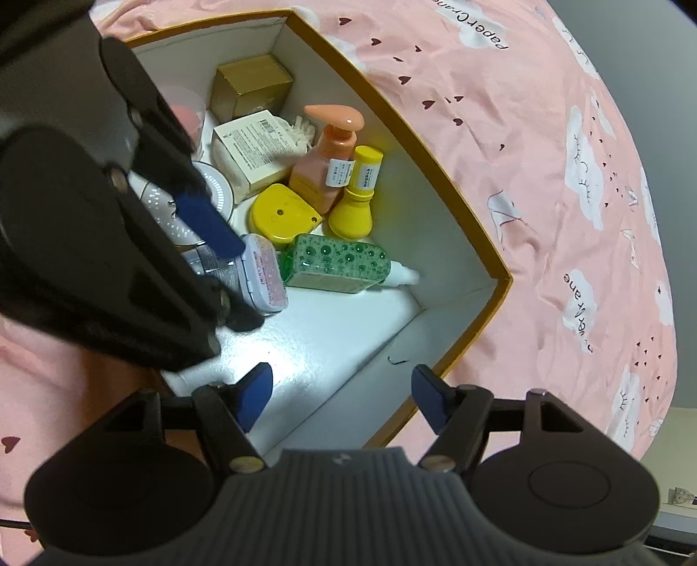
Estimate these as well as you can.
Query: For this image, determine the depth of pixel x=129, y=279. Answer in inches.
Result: I'd estimate 2.6 in.
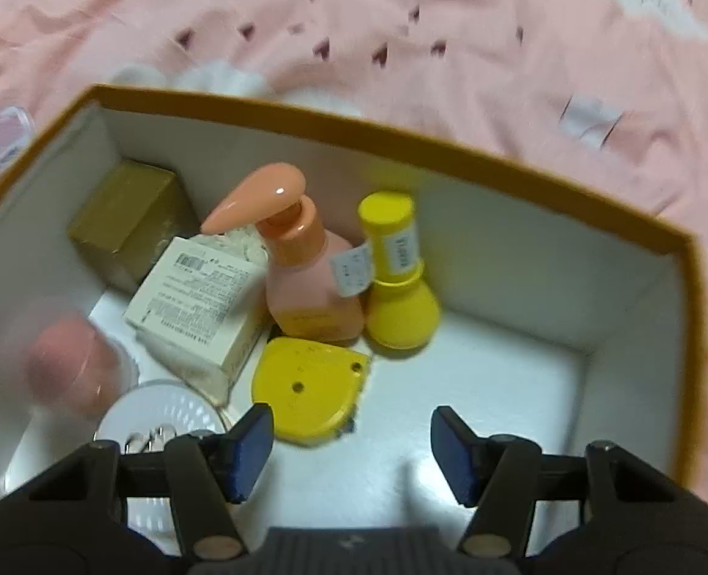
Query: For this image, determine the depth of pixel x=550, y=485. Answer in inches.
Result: I'd estimate 3.3 in.
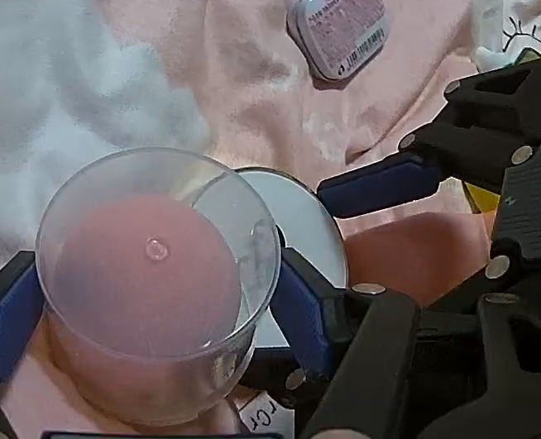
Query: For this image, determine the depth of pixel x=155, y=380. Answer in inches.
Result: I'd estimate 5.2 in.
